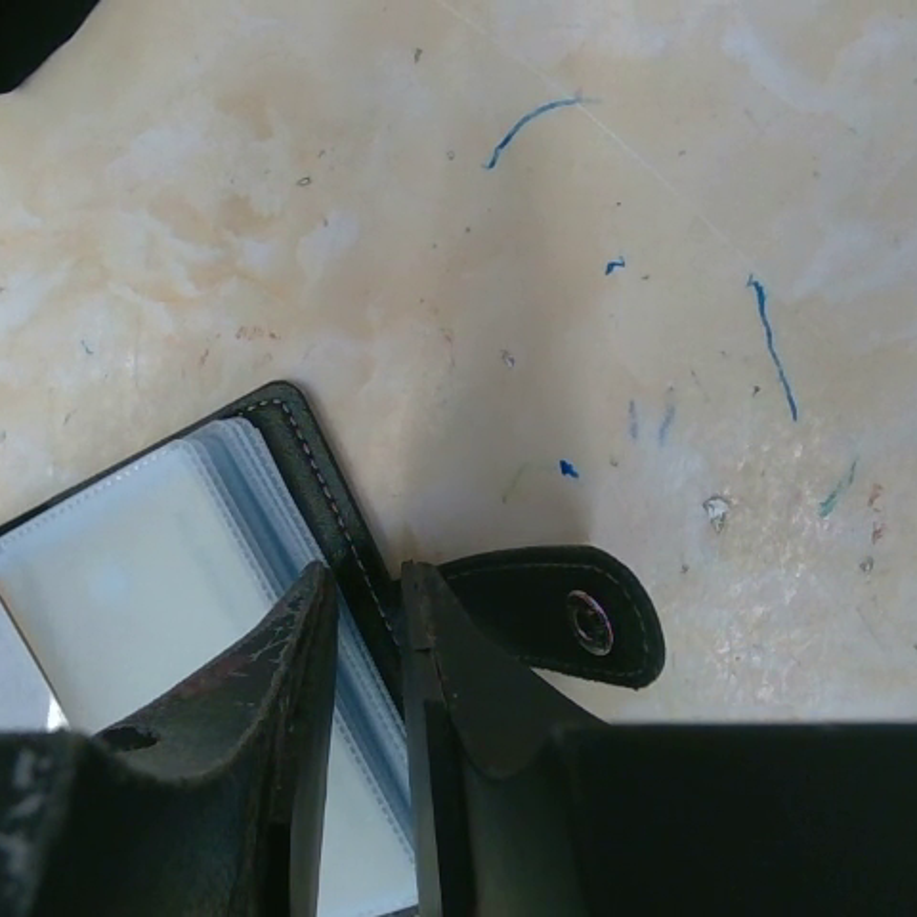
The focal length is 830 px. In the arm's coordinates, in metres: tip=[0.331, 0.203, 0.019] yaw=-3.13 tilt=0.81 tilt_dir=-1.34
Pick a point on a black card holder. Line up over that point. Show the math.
Black card holder: pixel (553, 600)
Where the gripper would land: (375, 574)
Error right in the picture: about 0.032 m
Error up in the picture: about -0.003 m
Picture right, in the arm's axes = (cos(yaw), sin(yaw)) = (cos(-3.13), sin(-3.13)) = (-1.000, -0.012)
Picture up, in the arm's axes = (-sin(yaw), cos(yaw)) = (0.012, -1.000)
Move = error right * picture right + error up * picture up = 0.032 * (-1.000, -0.012) + (-0.003) * (0.012, -1.000) = (-0.032, 0.003) m
Goal = tip + move = (0.331, 0.203) + (-0.032, 0.003) = (0.299, 0.206) m
Distance to move = sqrt((-0.032)^2 + 0.003^2) = 0.032 m
Lined up to begin with (within 0.02 m)? 0.032 >= 0.02, so no
